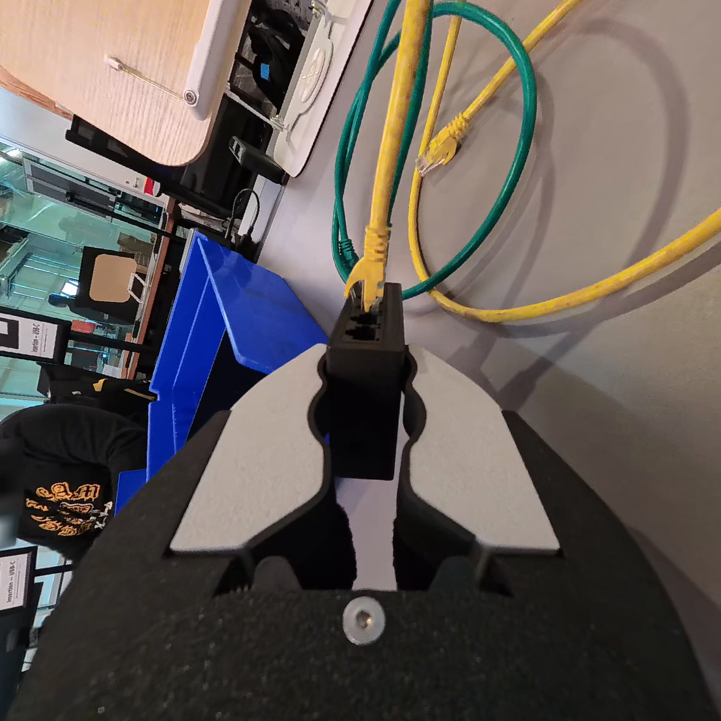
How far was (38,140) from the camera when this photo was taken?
4.719 m

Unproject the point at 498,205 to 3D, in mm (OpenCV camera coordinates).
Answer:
(70, -77, 180)

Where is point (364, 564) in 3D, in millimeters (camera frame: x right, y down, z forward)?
(3, 133, 222)

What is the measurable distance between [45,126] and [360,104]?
21.282ft

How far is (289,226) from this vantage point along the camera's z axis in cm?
46.3

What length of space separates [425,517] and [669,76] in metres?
0.196

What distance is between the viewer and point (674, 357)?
12.0 centimetres

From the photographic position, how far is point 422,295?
9.13 inches

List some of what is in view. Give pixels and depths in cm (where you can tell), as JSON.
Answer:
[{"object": "blue bin", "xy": [232, 311], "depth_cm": 23.8}, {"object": "boot", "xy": [371, 259], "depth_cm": 13.0}, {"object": "yellow ethernet cord", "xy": [398, 139]}, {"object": "black ethernet switch", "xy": [366, 403], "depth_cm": 11.3}]

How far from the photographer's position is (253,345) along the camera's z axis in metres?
0.207

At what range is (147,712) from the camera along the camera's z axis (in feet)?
0.131

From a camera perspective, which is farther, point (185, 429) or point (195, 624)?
point (185, 429)

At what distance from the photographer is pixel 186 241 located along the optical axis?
1.861 m

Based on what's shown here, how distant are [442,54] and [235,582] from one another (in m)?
0.347

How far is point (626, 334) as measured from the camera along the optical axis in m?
0.133

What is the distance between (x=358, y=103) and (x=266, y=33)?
6.641 ft

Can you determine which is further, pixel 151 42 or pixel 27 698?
pixel 151 42
